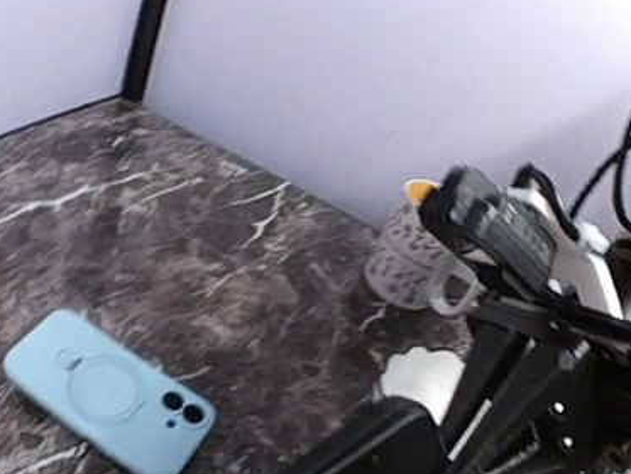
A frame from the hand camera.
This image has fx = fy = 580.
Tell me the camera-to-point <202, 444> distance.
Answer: 0.399 m
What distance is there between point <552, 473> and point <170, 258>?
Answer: 0.426 m
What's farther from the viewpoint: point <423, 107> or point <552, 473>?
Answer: point <423, 107>
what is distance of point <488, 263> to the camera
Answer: 0.215 m
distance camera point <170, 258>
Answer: 0.561 m
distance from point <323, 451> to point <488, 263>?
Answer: 0.092 m
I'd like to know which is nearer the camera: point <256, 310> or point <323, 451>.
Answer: point <323, 451>
